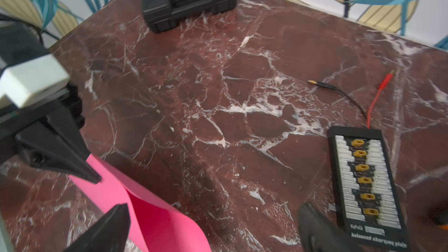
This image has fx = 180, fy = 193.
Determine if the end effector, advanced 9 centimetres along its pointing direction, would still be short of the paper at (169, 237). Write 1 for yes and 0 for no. 0
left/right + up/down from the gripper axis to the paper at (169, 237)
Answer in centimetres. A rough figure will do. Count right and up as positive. -5, -12
